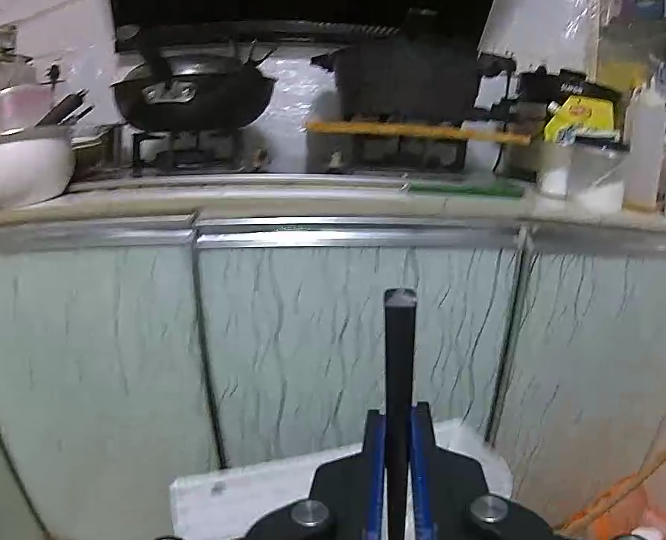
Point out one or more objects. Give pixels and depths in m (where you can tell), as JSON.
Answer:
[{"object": "counter", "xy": [260, 193], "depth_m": 0.580}, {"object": "black chopstick", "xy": [398, 372]}, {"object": "wok", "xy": [193, 97], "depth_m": 0.698}, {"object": "black pot", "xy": [409, 82], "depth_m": 0.751}, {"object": "white bowl", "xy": [21, 164], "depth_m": 0.532}]

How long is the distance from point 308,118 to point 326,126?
411 millimetres

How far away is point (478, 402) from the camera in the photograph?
0.688 meters

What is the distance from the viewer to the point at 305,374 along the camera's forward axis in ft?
2.140

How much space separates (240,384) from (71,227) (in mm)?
334

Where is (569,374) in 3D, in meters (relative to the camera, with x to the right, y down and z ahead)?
(0.391, 0.170, 0.674)

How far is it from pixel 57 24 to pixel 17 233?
80.0 cm

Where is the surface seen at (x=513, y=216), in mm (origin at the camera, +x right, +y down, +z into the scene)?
(248, -78, 599)

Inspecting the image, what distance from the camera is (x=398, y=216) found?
0.591 meters

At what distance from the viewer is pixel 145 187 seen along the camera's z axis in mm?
615

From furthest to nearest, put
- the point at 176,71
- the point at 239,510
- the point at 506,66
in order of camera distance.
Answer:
the point at 506,66 → the point at 176,71 → the point at 239,510

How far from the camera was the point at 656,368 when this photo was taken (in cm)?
69.8

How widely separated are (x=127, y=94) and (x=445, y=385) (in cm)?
72.7

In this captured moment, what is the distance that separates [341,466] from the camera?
0.091 m

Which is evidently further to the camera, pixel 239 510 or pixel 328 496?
pixel 239 510

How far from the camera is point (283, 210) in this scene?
22.92 inches

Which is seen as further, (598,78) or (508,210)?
(598,78)

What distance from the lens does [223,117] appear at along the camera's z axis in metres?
0.786
